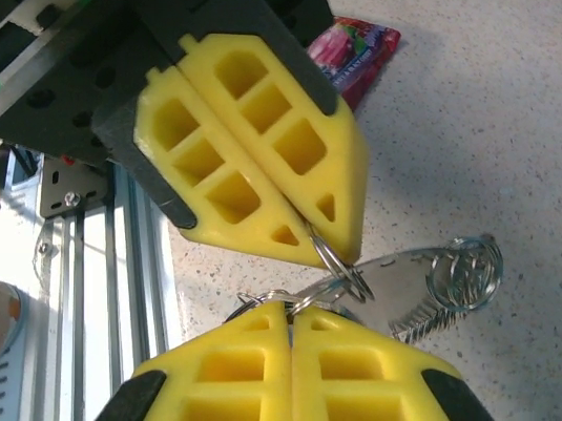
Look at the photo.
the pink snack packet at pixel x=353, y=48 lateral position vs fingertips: Right 64 mm
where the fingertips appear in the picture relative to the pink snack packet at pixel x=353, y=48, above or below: Below
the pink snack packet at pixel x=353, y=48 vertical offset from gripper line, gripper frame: Up 2 mm
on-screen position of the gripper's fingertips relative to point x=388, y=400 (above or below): Above
